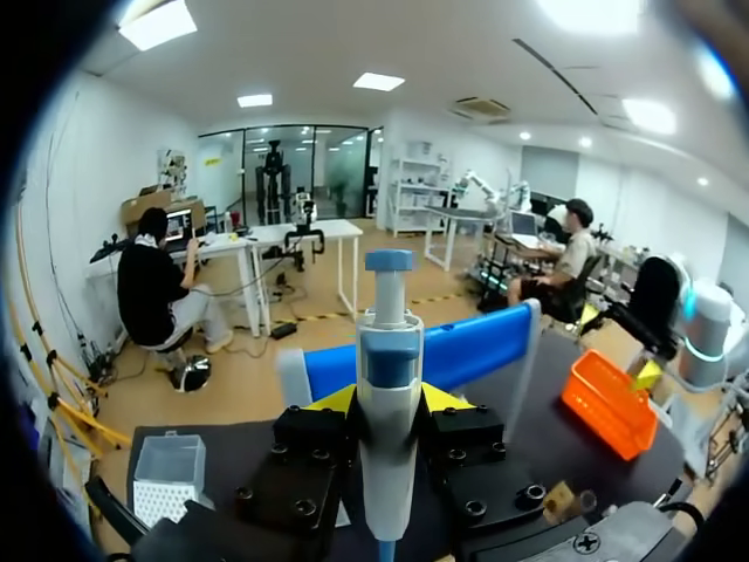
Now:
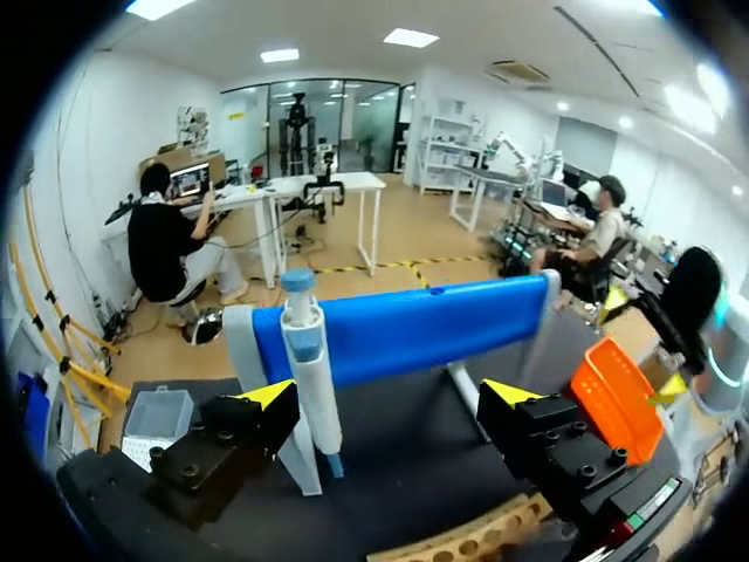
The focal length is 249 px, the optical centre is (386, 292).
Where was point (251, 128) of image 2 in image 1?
[226, 174]
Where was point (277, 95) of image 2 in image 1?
[252, 141]
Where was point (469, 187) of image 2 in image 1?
[441, 227]
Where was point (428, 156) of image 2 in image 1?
[399, 199]
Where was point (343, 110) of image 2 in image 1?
[314, 157]
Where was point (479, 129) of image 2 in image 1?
[446, 168]
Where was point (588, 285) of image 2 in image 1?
[566, 306]
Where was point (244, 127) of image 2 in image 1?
[219, 173]
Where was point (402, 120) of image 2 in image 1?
[371, 164]
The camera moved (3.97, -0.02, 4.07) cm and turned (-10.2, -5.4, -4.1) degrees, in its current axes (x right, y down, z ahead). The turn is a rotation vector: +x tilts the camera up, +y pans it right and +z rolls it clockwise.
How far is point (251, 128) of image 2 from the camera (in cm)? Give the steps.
Same point in image 1: (226, 174)
Lens distortion: too large to triangulate
Depth ≈ 387.0 cm
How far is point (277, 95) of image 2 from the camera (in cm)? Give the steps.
Same point in image 1: (252, 141)
Lens distortion: too large to triangulate
Depth ≈ 361.7 cm
